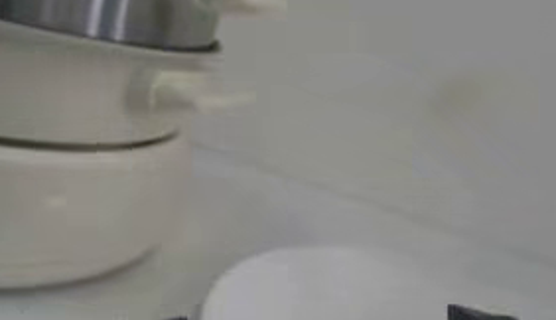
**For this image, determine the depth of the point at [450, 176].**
0.713 meters

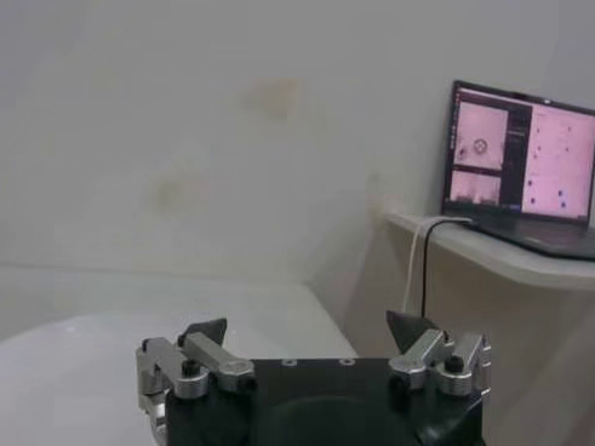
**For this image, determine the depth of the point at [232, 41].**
0.664 meters

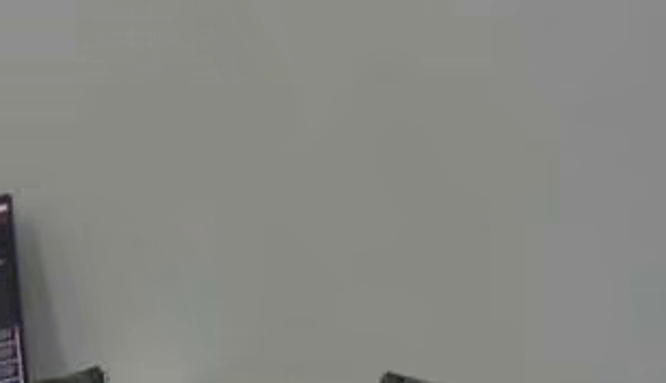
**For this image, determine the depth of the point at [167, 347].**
0.779 meters

